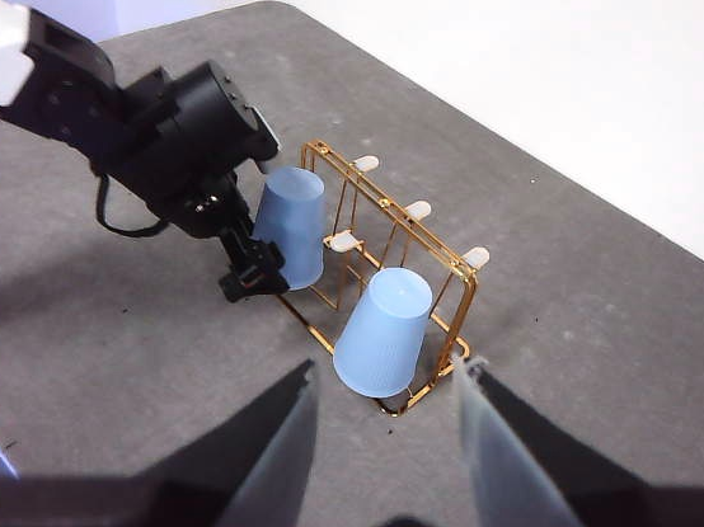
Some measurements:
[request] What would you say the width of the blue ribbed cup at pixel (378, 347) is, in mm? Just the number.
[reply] 68
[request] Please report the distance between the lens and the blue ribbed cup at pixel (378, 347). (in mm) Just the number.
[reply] 488
